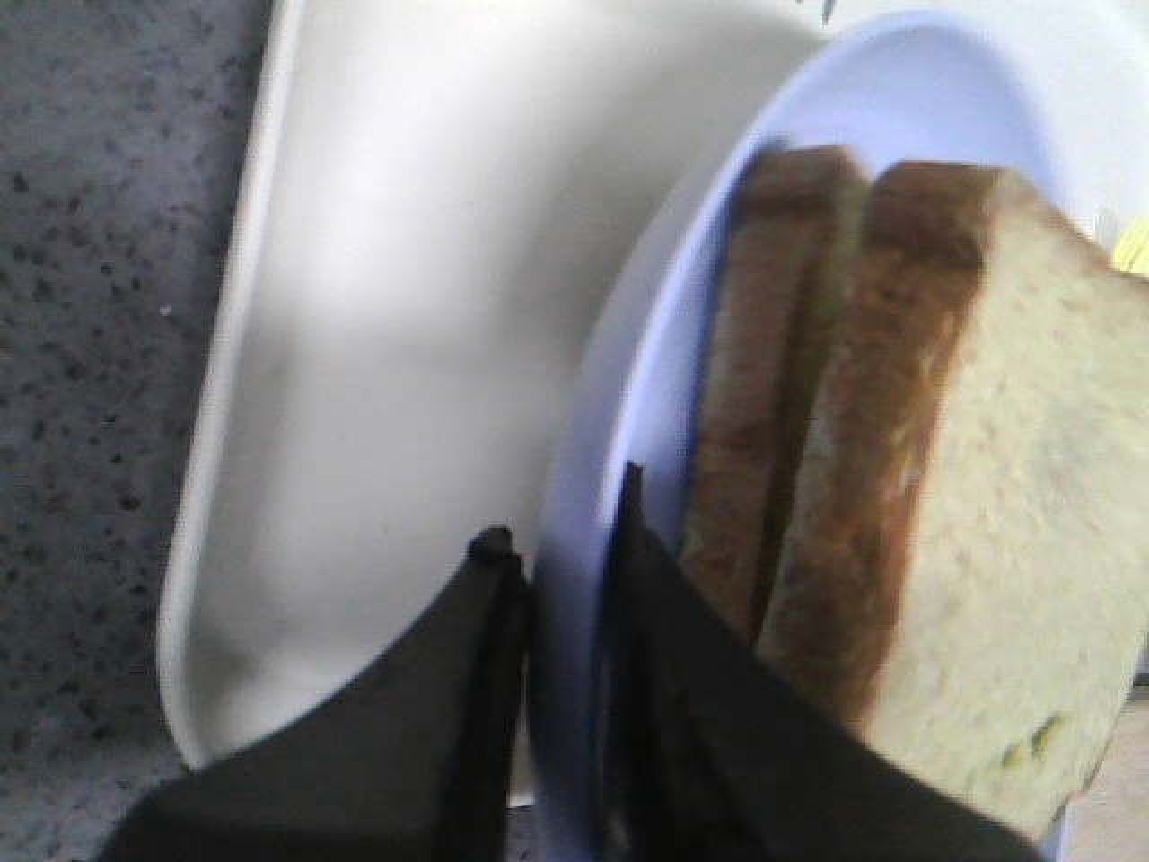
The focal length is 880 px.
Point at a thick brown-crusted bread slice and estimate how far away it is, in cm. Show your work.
Pixel: (792, 246)
Edge pixels: (706, 376), (812, 399)
Apparent size = √((812 − 706)² + (399 − 376)²) = 108 px
True size ≈ 1.8 cm
Depth = focal length × true size / apparent size = 880 × 1.8 / 108 = 14.7 cm
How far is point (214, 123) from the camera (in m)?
0.136
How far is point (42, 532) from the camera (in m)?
0.123
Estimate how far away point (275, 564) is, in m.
0.142
